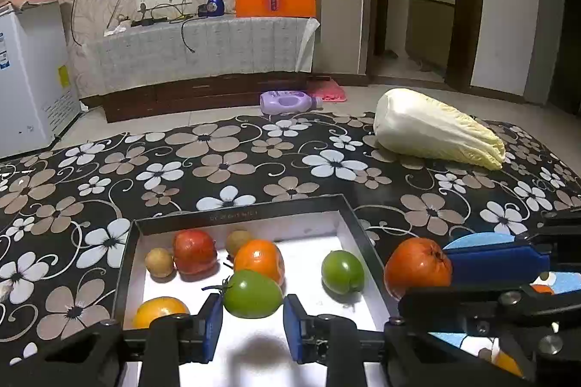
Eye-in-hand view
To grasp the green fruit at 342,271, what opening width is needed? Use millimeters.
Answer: roughly 32 millimeters
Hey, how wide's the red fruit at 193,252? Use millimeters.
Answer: roughly 32 millimeters
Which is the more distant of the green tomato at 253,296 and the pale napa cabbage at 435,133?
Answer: the pale napa cabbage
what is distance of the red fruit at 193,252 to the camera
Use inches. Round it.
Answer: roughly 9 inches
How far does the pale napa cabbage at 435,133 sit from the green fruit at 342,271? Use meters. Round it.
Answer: roughly 0.25 meters
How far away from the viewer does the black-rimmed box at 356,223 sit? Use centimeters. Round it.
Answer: roughly 23 centimeters
